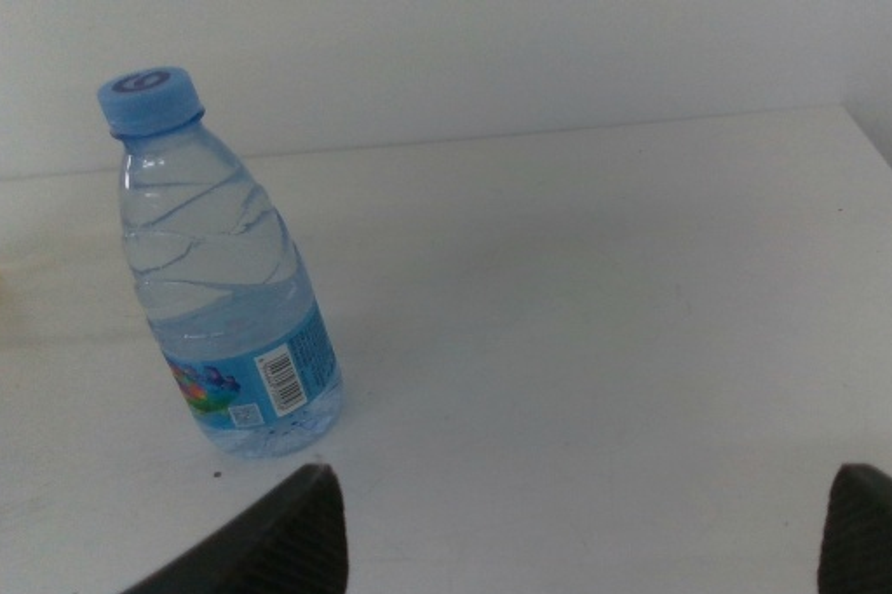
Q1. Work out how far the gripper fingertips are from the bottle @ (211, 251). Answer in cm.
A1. 23 cm

